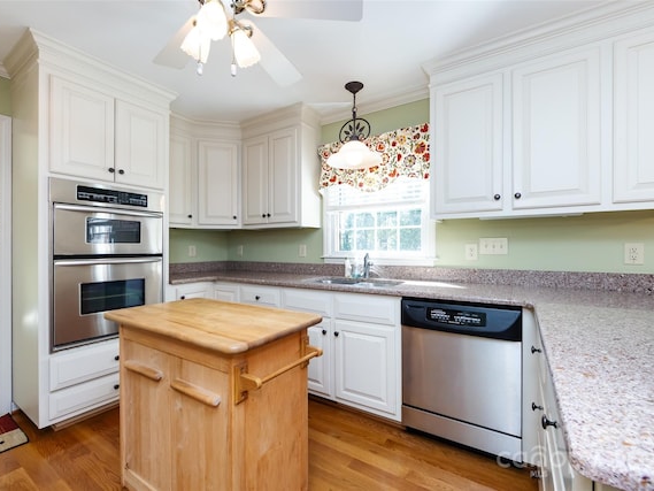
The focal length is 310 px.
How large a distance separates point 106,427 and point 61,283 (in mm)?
998

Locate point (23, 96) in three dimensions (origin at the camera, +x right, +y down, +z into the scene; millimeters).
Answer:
(-2031, -1001, 2111)

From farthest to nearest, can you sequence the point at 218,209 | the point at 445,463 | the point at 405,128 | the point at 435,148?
1. the point at 218,209
2. the point at 405,128
3. the point at 435,148
4. the point at 445,463

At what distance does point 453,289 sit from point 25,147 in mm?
2954

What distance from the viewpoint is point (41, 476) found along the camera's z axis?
5.42 ft

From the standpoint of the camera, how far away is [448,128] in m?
2.09

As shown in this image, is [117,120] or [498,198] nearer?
[498,198]

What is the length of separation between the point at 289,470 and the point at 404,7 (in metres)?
2.30

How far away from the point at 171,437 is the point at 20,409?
187 cm

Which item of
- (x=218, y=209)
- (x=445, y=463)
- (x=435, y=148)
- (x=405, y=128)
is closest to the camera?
(x=445, y=463)

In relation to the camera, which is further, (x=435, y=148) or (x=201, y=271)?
(x=201, y=271)

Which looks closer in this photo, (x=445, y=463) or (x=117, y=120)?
(x=445, y=463)

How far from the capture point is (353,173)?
2774mm

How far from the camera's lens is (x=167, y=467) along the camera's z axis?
1.30 m

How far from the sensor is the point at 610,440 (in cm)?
43

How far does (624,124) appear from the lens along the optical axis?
159 cm

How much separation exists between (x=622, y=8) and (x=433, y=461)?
2.60 m

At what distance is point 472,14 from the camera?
1.67m

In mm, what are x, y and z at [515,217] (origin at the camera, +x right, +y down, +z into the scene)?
(1258, -184, 2045)

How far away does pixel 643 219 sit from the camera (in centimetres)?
177

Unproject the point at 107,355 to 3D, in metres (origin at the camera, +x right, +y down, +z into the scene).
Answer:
(-1.56, 0.79, 2.23)

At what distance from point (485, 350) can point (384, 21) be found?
1.92 meters

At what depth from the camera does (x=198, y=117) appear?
124 inches
